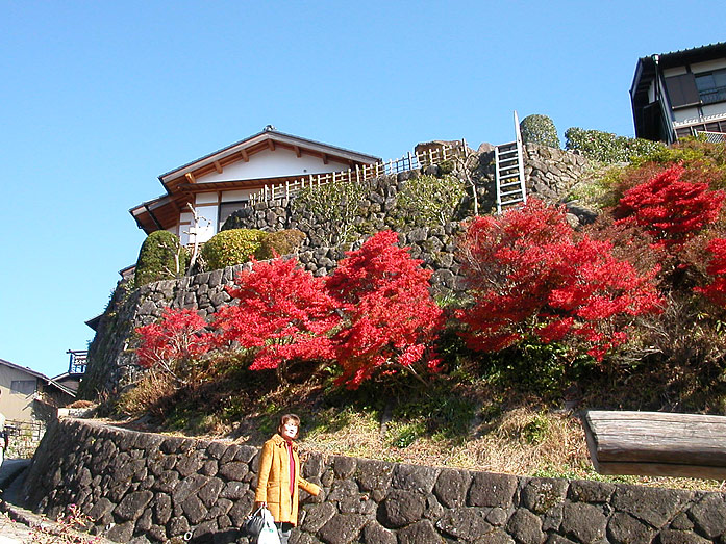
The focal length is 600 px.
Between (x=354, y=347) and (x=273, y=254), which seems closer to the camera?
(x=354, y=347)

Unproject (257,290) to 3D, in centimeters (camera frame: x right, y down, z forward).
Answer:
(-198, 35, 1133)

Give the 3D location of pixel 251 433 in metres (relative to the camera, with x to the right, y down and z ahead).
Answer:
(-2.02, 2.93, 10.91)

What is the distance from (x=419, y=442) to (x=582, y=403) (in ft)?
8.28

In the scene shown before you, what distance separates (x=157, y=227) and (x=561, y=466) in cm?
2492

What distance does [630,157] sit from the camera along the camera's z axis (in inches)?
904

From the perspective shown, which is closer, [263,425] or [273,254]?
[263,425]

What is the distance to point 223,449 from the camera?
923 centimetres

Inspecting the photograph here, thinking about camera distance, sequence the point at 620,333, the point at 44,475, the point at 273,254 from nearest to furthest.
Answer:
the point at 620,333 < the point at 44,475 < the point at 273,254

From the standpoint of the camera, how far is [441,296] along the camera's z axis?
539 inches

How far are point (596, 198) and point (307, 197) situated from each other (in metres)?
10.2

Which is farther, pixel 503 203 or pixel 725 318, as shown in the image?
pixel 503 203

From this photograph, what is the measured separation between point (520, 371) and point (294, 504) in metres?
4.84

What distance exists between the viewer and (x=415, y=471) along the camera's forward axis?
24.4ft

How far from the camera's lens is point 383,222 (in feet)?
68.4

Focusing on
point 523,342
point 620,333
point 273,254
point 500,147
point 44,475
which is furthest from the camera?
point 500,147

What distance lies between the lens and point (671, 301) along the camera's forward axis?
902cm

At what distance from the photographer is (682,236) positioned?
1125 cm

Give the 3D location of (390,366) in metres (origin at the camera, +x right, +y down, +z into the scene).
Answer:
(0.48, 1.67, 10.59)

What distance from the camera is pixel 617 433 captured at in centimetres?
361

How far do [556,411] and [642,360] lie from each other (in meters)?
1.57

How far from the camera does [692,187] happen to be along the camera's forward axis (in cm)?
1131

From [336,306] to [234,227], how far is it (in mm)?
12688
